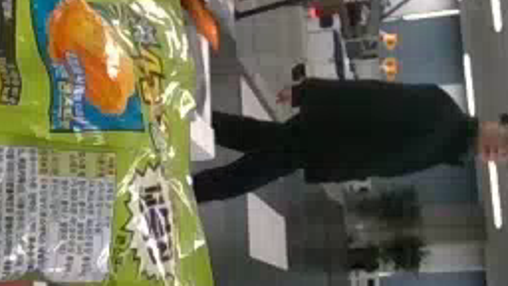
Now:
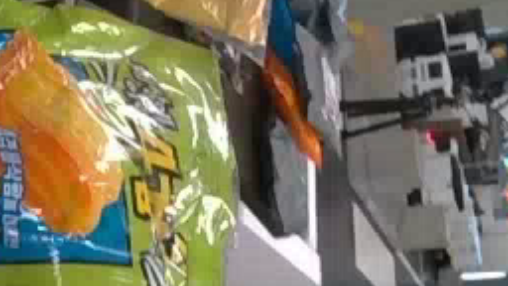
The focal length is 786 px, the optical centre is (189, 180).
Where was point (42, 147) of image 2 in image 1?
[92, 63]
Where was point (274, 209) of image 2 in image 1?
hidden
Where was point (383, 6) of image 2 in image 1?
out of view
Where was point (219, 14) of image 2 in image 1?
out of view
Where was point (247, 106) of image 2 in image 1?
out of view
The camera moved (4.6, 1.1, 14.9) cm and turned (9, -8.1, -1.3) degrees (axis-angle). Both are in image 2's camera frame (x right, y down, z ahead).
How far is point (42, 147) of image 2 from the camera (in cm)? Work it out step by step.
Same point in image 1: (92, 63)
Lens distortion: small
Corrected for the turn = (92, 63) rotated by (-9, 8.1, 1.3) degrees = (206, 187)
Parallax in x = 206 − 42 = 164 px
Pixels from centre = 206 − 189 = 17 px
Depth = (focal length × move right − pixels from centre × move ahead) / parallax = (786 × 4.6 − 17 × 14.9) / 164 = (3615.6 − 253.3) / 164 = 3362.3 / 164 = 20.5 cm
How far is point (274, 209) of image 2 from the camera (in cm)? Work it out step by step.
Same point in image 1: hidden, so can't triangulate
Estimated depth ≈ 143.3 cm
